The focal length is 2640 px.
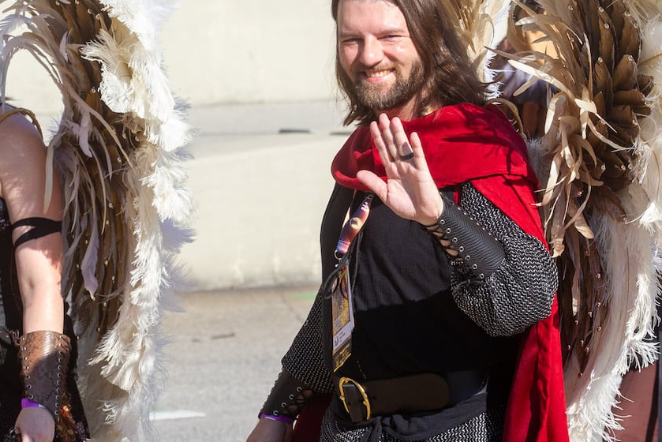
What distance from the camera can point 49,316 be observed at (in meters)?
5.95

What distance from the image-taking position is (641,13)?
481 cm

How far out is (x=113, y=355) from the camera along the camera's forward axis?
6.24 meters

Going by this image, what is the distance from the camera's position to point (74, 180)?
6153mm

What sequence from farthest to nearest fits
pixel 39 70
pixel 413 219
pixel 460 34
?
pixel 39 70 > pixel 460 34 > pixel 413 219

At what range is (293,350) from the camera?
5812 millimetres

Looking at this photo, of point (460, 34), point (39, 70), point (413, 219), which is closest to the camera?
point (413, 219)

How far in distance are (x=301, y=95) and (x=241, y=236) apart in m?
7.28

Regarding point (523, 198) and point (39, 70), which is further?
point (39, 70)

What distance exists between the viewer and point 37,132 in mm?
6345

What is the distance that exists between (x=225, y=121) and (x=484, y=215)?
1715cm

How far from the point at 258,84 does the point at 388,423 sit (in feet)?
61.6

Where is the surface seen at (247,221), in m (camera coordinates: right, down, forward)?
(-0.54, 0.00, 16.88)

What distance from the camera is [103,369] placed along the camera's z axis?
6277 mm

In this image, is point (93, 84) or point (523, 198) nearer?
point (523, 198)

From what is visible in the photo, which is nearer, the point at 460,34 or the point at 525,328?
the point at 525,328

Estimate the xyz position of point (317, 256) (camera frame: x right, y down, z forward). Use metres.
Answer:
(-0.09, 0.22, 16.88)

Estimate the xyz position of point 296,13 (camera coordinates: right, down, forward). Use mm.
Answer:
(-314, -1875, 23838)

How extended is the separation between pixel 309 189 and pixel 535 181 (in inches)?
474

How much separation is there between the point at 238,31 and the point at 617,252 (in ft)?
61.0

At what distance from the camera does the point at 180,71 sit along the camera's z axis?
2356 cm

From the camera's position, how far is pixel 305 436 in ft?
19.0

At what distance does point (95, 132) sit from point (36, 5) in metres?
0.33
